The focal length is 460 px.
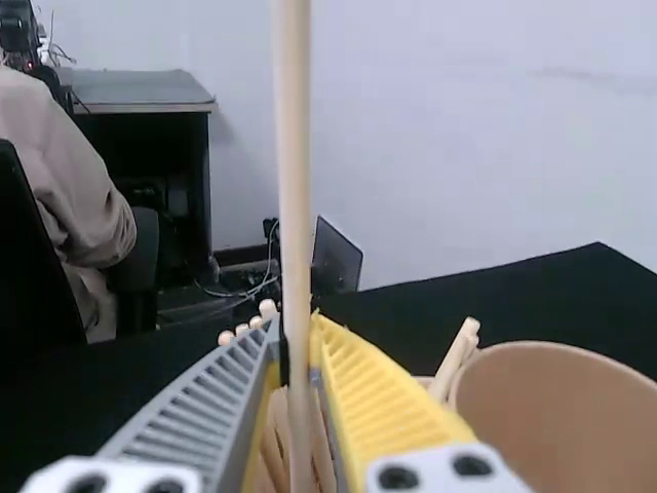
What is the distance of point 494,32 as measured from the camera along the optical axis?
727mm

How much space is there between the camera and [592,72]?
24.35 inches

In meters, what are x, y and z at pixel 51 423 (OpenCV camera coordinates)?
(-0.210, 0.135, 0.354)

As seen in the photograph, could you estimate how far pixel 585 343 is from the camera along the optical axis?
1.626 feet

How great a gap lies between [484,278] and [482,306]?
7.2cm

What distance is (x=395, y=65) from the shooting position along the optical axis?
0.921m

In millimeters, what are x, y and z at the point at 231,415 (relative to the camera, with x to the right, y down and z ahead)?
(-18, 32, 88)

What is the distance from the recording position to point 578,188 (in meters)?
0.661

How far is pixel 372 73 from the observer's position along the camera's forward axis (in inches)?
38.65

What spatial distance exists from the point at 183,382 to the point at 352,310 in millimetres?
433

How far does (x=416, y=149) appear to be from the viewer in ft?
3.018

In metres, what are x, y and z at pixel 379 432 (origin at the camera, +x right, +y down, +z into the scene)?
(0.009, 0.034, 0.085)

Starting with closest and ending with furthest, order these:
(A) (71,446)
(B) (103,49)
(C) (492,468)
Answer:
(C) (492,468) < (A) (71,446) < (B) (103,49)

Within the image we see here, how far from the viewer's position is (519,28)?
0.690 meters

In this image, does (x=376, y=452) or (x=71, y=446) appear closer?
(x=376, y=452)

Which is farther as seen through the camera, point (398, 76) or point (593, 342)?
point (398, 76)

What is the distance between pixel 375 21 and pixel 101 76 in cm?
106.2

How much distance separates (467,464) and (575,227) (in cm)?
69.0

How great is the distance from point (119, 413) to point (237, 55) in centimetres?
137.2

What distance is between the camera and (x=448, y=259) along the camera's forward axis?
2.970 feet

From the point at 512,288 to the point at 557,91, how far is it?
29.5cm

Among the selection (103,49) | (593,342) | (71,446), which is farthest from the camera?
(103,49)

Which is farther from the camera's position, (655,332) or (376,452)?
(655,332)
